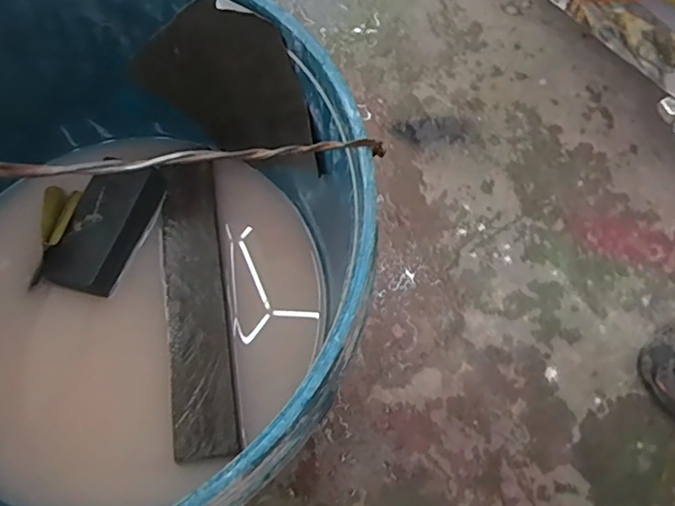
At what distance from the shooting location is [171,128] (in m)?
0.411

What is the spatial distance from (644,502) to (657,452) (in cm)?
5.0

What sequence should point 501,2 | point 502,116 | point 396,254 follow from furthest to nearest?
point 501,2 > point 502,116 > point 396,254

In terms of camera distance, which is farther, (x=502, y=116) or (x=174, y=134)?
(x=502, y=116)

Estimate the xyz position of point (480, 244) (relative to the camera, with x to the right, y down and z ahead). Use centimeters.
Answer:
(15.9, -1.0, 59.7)

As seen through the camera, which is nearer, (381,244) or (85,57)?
(85,57)

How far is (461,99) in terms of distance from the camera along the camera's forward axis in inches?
26.88

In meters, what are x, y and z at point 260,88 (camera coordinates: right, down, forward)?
(-0.048, -0.102, 0.333)

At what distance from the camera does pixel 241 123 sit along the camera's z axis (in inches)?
15.01

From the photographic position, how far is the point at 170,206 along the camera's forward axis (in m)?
0.399

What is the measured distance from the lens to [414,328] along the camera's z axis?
55.6cm

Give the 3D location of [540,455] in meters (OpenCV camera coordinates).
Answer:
(0.194, 0.193, 0.510)

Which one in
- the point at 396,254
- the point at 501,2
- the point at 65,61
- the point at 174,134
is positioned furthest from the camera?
the point at 501,2

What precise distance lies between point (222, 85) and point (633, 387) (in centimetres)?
48.6

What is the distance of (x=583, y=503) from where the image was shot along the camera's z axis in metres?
0.497

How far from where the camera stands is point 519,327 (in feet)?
1.841

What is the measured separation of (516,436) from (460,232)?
8.67 inches

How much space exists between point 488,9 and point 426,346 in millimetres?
490

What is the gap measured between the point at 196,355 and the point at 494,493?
1.045ft

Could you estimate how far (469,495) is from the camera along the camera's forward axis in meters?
0.493

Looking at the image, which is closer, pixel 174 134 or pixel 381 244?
pixel 174 134

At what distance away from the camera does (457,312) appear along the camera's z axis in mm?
566

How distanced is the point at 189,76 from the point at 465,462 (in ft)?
1.354
